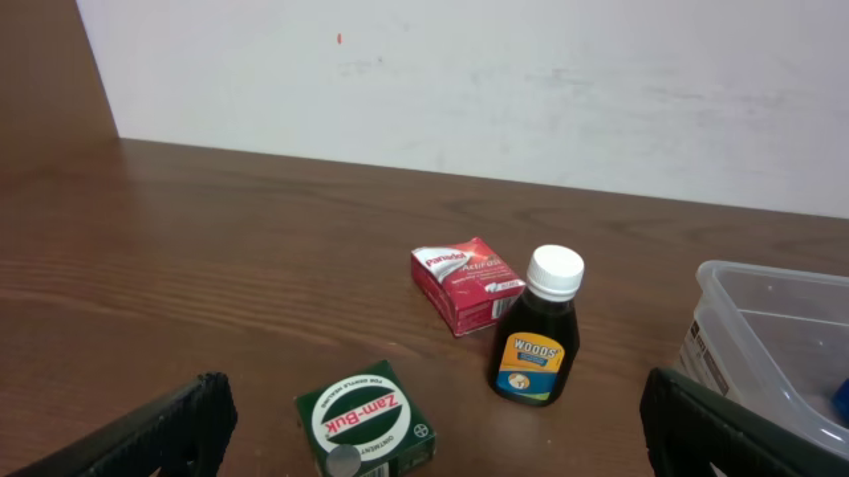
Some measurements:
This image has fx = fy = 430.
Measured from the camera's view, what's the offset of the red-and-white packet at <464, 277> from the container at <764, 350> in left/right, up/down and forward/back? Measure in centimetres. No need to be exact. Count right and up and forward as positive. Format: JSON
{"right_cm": -13, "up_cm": 2, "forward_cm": 15}
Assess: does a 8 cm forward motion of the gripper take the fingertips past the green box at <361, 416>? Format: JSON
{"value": false}
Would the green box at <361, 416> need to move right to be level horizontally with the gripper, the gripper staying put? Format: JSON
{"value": true}
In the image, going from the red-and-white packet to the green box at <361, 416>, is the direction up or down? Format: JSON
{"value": "down"}
